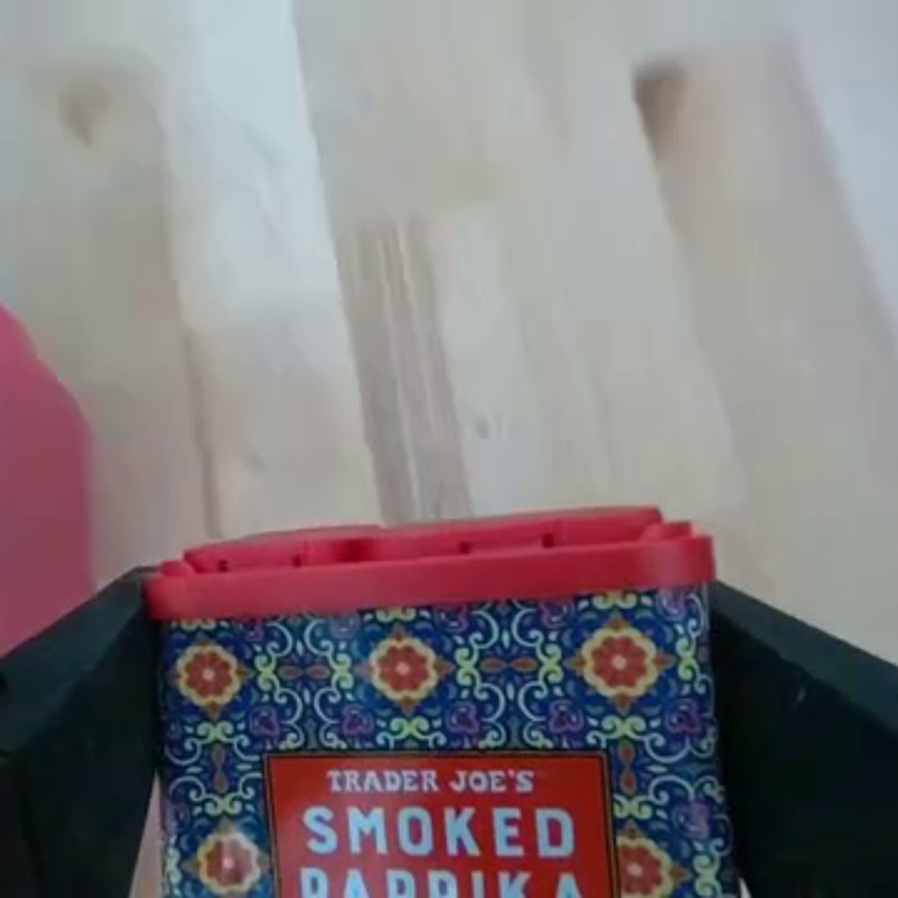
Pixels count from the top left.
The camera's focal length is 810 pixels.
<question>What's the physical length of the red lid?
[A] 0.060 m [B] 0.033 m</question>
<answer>[A] 0.060 m</answer>
